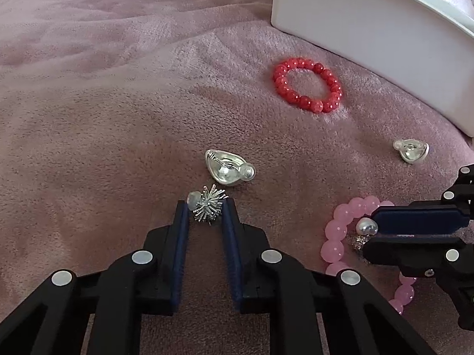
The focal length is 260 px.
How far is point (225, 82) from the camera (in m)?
0.191
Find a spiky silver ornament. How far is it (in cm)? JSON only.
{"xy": [208, 209], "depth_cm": 12.1}
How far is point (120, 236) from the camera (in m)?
0.111
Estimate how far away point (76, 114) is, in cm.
15.9
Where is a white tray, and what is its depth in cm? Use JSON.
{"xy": [335, 1], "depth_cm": 20.2}
